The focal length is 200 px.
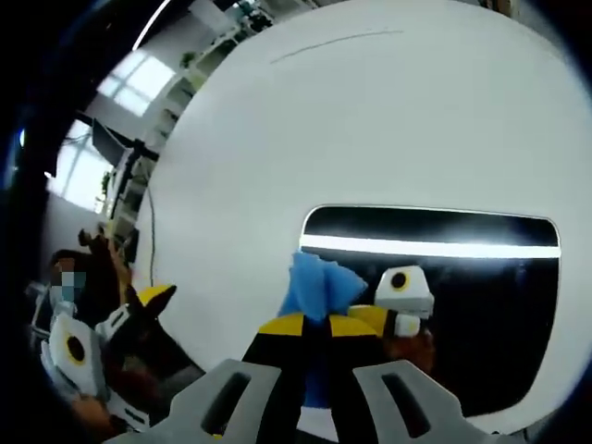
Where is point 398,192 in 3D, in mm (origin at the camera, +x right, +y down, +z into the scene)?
(71, -26, 140)

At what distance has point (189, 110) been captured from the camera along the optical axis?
1.738 feet

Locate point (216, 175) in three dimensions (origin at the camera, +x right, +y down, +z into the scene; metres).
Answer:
(-0.135, -0.075, 0.262)

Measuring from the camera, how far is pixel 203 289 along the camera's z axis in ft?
0.687

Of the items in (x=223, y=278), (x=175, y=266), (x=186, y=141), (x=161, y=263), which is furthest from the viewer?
(x=186, y=141)

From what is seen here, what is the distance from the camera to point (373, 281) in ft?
0.417

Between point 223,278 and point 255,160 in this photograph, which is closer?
point 223,278

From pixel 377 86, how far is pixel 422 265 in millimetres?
203

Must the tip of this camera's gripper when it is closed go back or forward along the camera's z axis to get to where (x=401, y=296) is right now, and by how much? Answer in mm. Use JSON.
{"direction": "back", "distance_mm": 24}

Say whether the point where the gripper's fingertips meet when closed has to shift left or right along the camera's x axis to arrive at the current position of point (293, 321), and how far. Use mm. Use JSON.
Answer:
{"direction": "left", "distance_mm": 19}

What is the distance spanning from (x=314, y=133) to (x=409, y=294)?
0.592 ft

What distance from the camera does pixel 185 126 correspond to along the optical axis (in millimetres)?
466

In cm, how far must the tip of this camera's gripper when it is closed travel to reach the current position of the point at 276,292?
5.4

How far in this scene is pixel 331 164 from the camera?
17.6cm

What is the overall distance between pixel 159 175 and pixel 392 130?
0.599 metres

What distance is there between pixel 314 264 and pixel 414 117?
168 mm

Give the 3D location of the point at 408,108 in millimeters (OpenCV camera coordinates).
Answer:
(103, -120, 154)

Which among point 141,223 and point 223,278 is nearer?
point 223,278

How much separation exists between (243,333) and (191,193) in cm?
24.2

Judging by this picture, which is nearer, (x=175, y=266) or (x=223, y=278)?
(x=223, y=278)

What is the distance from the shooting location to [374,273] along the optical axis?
0.128 meters

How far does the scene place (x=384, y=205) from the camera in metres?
0.139

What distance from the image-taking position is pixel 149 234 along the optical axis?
35.8 cm

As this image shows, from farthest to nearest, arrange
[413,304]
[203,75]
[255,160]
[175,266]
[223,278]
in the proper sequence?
[203,75]
[175,266]
[255,160]
[223,278]
[413,304]

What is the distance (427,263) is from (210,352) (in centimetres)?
24.8

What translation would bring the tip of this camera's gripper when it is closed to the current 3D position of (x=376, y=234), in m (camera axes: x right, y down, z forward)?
(0.039, -0.049, 0.007)

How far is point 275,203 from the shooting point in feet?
0.633
